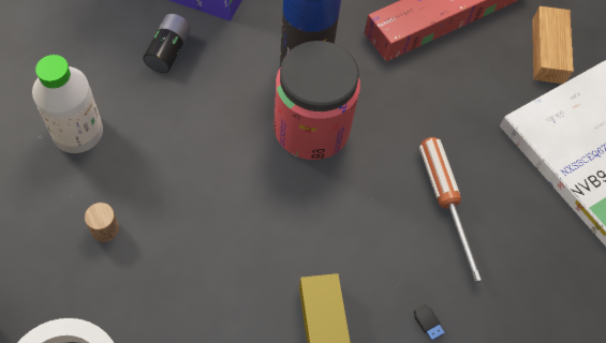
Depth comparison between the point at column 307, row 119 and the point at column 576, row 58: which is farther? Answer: point at column 576, row 58
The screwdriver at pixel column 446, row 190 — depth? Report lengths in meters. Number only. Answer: 0.751
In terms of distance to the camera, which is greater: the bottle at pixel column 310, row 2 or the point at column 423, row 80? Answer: point at column 423, row 80
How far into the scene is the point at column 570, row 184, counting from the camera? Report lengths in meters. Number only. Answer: 0.767
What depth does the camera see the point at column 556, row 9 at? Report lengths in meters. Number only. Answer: 0.867
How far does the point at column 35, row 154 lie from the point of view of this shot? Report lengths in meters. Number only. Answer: 0.767
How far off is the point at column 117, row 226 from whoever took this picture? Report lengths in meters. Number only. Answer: 0.726
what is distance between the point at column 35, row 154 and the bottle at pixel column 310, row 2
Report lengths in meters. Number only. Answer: 0.332
